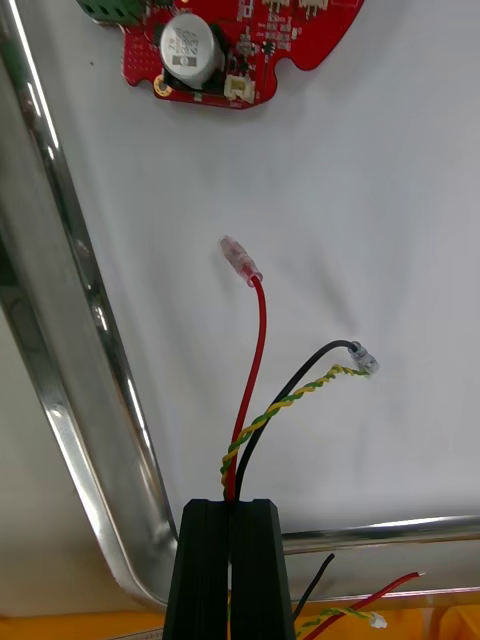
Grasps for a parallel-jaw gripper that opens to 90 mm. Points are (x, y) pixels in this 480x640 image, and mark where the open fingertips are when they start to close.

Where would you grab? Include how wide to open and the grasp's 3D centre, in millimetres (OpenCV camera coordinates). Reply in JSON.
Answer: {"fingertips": [[269, 372], [277, 428]], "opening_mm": 27, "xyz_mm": [17, 33, 160]}

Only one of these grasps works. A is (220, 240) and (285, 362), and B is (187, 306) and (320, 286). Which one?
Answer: B

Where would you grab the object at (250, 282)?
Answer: [[223, 305], [294, 284]]

